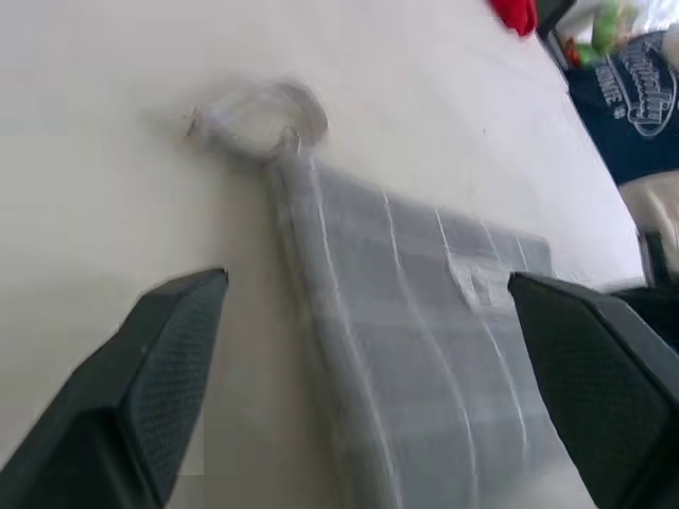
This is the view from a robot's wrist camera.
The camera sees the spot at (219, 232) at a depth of 13.5 cm.
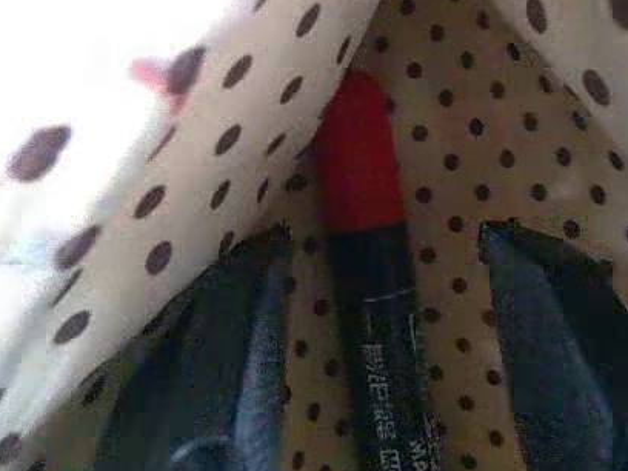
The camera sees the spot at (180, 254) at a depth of 8.3 cm.
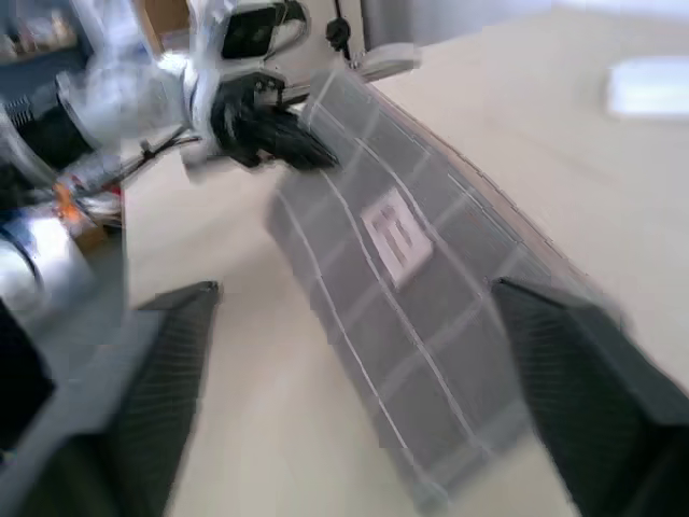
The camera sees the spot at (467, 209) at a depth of 18.7 cm.
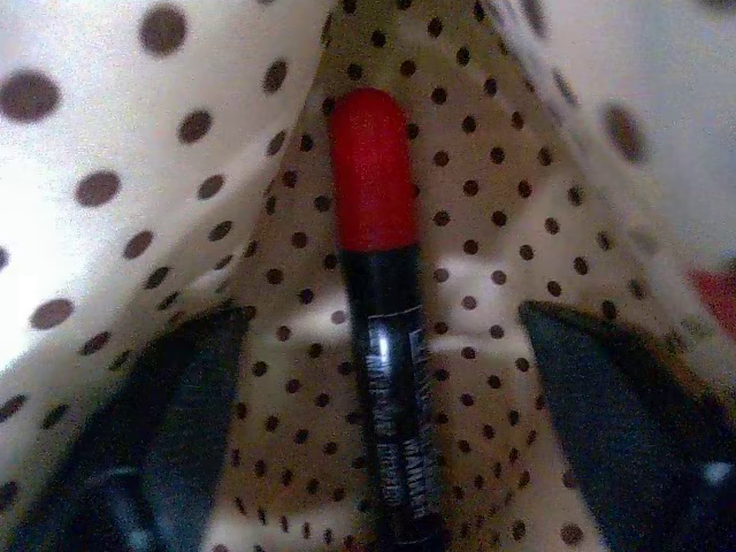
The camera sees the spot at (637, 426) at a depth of 6.7 cm.
